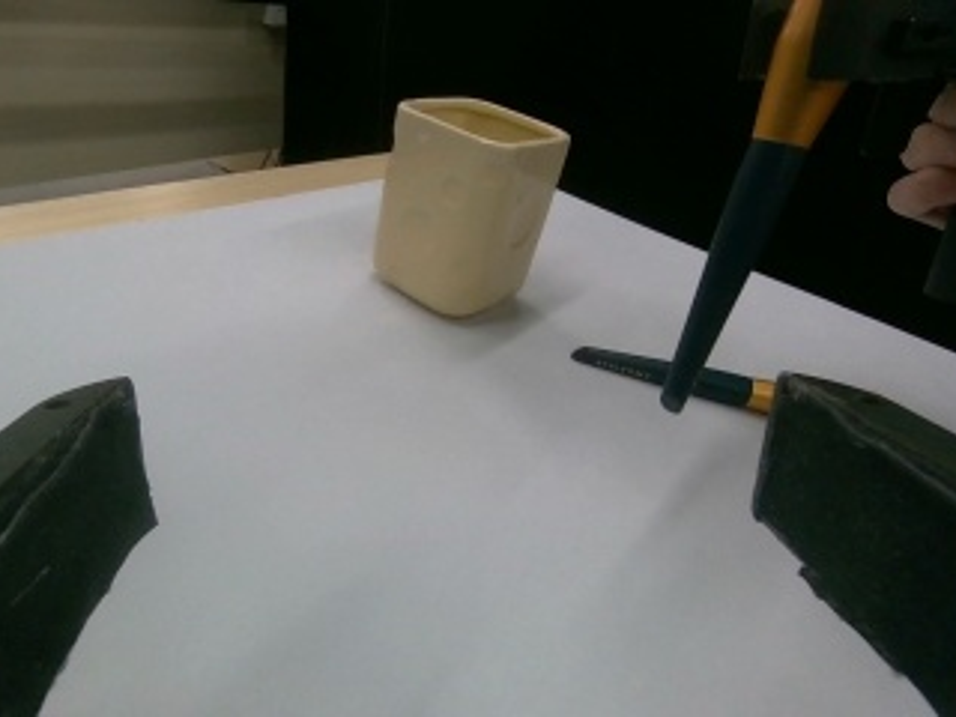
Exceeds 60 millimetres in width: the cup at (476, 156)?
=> yep
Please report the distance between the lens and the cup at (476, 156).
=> 33.3 centimetres
